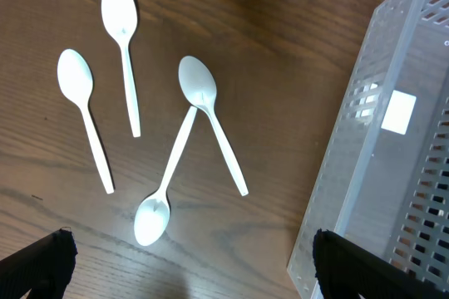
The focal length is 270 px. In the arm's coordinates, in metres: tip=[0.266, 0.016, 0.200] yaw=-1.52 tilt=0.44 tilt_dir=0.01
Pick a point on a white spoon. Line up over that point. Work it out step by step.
White spoon: at (76, 81)
Going straight down, the gripper lands at: (186, 177)
Offset right in the picture ≈ -0.124 m
Offset up in the picture ≈ 0.105 m
Picture right, in the arm's axes = (cos(yaw), sin(yaw)) = (cos(-1.52), sin(-1.52)) = (0.051, -0.999)
Picture up, in the arm's axes = (-sin(yaw), cos(yaw)) = (0.999, 0.051)
Move = offset right × picture right + offset up × picture up = -0.124 × (0.051, -0.999) + 0.105 × (0.999, 0.051) = (0.099, 0.129) m
New position = tip + move = (0.266, 0.016) + (0.099, 0.129) = (0.365, 0.145) m
Distance to move = √(0.099² + 0.129²) = 0.163 m
Lined up already (within 0.02 m)? 0.163 ≥ 0.02, so no
